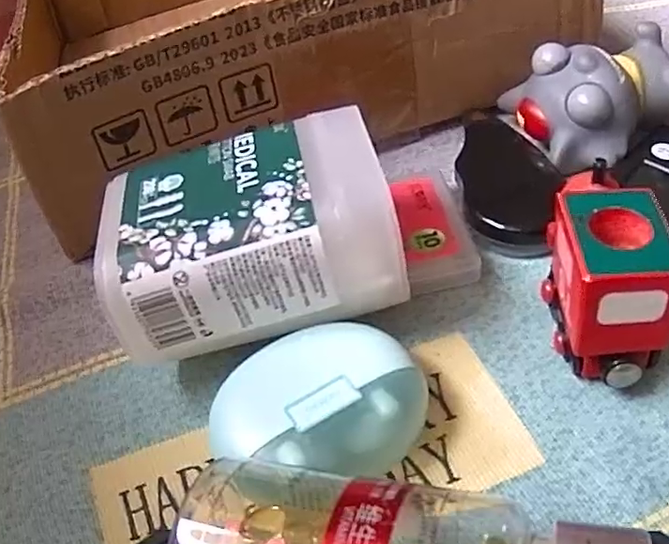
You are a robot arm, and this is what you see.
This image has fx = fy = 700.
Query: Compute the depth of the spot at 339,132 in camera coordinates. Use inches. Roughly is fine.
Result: about 8 in
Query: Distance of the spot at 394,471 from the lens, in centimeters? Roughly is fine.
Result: about 18 cm
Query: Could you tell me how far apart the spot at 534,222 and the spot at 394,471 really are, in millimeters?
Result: about 99 mm
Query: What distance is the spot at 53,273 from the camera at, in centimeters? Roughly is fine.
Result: about 26 cm
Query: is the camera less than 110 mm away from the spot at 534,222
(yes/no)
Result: no
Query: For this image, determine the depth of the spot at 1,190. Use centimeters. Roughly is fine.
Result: about 32 cm
